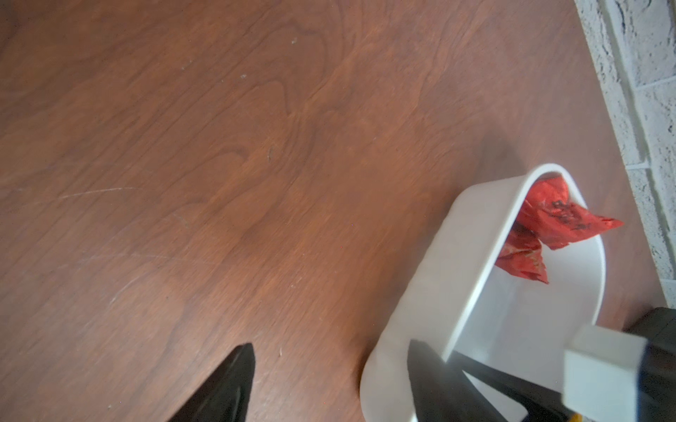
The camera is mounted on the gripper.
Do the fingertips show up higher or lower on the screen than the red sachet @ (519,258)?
lower
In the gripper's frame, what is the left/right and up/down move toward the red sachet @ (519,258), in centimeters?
right by 17.9 centimeters, down by 5.1 centimeters
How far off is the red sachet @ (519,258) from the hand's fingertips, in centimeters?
22.3 centimeters
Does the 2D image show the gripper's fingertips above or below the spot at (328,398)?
above
